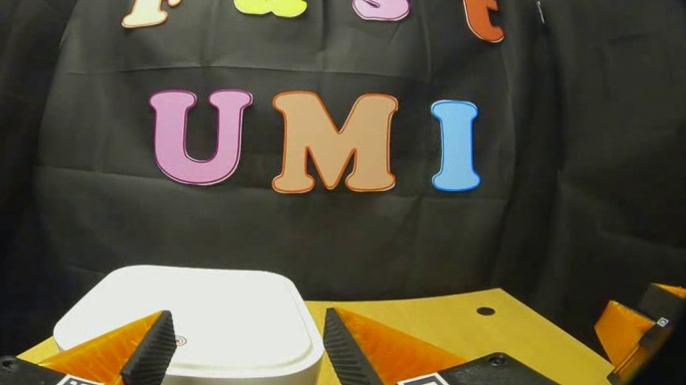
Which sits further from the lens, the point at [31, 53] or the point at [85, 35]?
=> The point at [85, 35]
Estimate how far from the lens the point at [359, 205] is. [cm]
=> 84.9 centimetres
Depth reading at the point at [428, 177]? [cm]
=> 86.6 centimetres
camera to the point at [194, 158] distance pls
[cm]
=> 75.2 centimetres
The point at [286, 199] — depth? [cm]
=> 81.4 centimetres
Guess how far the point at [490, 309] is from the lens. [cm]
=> 73.4 centimetres
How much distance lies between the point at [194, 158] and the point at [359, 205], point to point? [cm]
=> 46.3 centimetres
